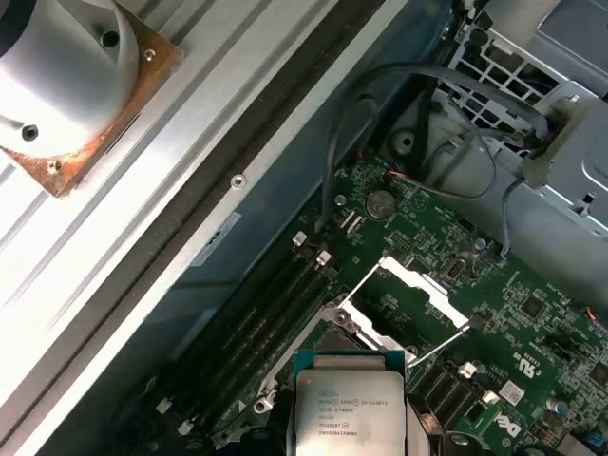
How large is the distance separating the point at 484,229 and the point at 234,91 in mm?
212

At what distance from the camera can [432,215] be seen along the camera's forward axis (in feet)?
0.866

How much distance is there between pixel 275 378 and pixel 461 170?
0.641ft

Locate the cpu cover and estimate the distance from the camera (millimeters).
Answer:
[423,284], 260 millimeters

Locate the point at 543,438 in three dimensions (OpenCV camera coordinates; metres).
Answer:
(0.159, 0.136, 0.248)

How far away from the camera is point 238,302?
26.5cm

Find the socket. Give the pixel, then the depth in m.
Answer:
(332, 337), 0.257 m

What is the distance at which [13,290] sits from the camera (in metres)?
0.286

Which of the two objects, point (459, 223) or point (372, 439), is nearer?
point (372, 439)

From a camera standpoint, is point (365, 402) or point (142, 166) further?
point (142, 166)

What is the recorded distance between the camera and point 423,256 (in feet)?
0.862

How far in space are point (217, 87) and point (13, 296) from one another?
0.737 ft

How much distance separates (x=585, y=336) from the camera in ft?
0.827

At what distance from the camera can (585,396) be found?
0.249 meters

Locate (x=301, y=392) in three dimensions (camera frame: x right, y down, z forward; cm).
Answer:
(-0.1, 5.7, 13.4)

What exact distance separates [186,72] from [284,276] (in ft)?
0.577

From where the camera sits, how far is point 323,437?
128mm

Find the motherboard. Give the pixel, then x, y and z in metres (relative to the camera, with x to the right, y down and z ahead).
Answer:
(532, 313), at (0.156, 0.054, 0.255)

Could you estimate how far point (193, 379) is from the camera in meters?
0.262
